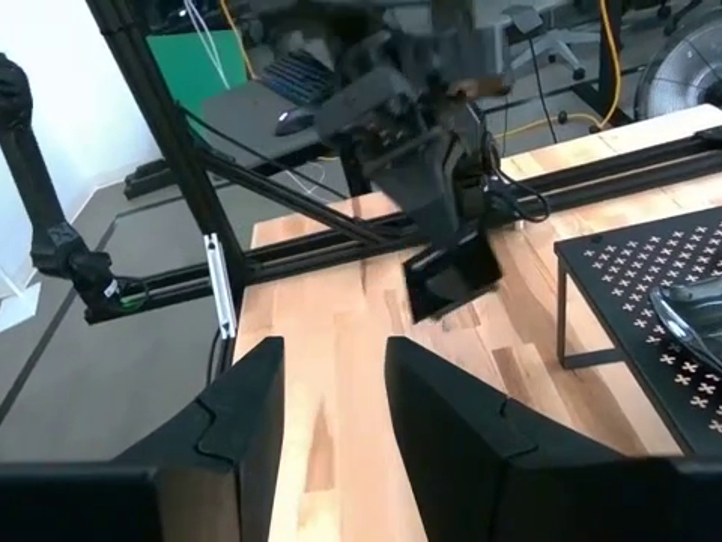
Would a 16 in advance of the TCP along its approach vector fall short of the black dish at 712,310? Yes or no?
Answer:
no
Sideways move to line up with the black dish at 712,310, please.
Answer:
244 mm to the right to line up with the black dish at 712,310.
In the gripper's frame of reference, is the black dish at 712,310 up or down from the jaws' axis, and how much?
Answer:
The TCP, moving up or down in the end effector's frame to center on the black dish at 712,310, needs to go 71 mm down.
